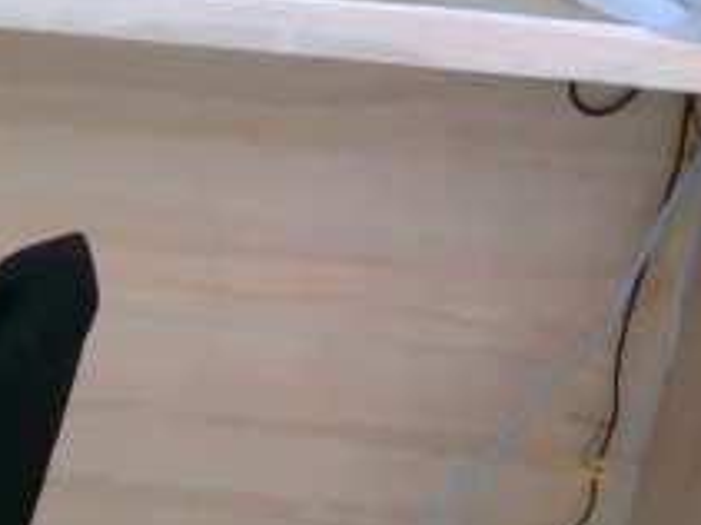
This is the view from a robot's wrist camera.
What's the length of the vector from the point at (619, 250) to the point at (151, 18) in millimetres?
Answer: 697
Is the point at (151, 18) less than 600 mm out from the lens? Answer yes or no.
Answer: Yes
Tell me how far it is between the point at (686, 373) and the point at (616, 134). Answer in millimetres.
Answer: 206
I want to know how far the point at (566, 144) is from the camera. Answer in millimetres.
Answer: 887
